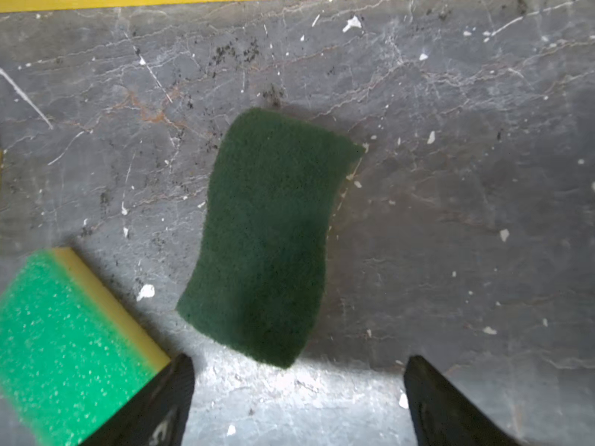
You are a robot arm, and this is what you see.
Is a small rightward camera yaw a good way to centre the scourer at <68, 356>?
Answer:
no
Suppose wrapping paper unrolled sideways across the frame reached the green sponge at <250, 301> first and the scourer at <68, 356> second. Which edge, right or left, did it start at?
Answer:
right
